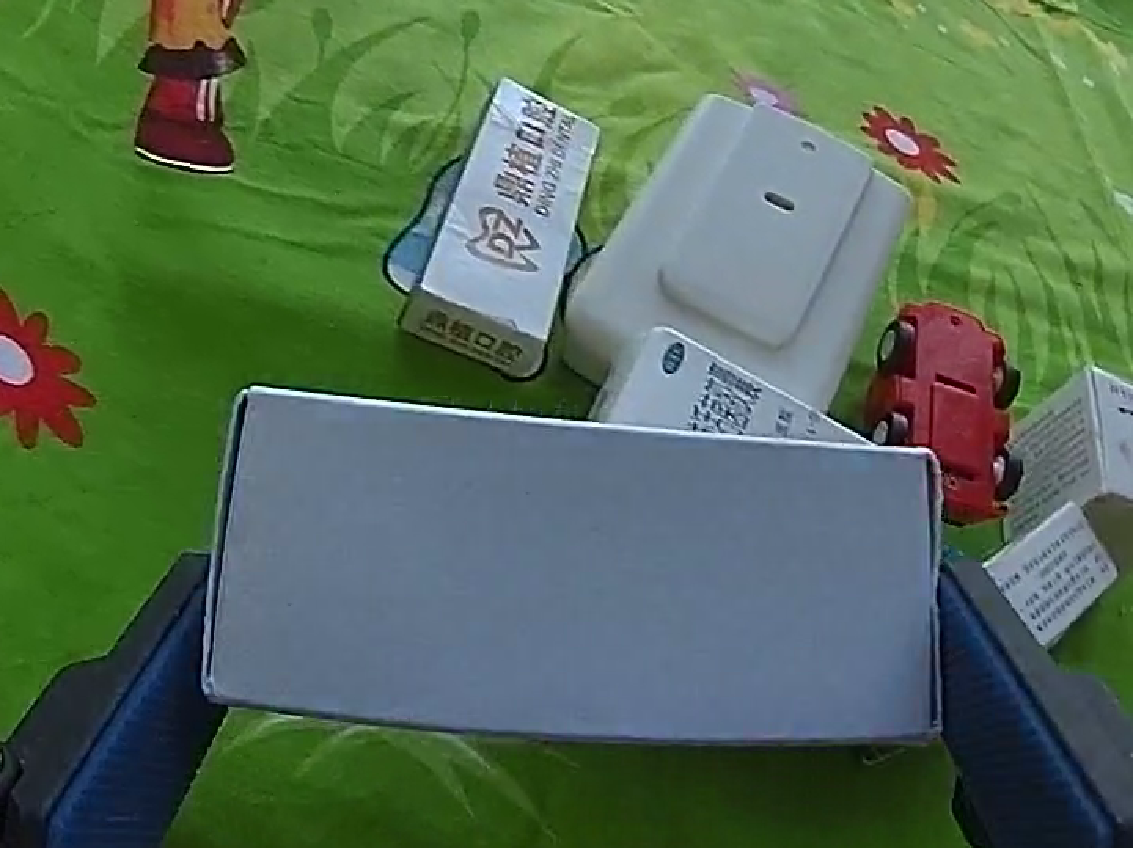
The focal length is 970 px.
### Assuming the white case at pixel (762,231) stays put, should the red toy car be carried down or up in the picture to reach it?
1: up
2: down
1

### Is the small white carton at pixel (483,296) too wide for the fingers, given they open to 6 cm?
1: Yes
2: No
2

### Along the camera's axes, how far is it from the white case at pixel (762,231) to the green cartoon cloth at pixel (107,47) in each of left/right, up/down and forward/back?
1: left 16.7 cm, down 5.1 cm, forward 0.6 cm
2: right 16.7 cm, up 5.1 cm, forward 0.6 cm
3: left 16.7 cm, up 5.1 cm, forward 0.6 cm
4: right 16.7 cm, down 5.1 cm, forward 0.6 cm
3

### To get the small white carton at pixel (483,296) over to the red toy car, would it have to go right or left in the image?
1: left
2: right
2

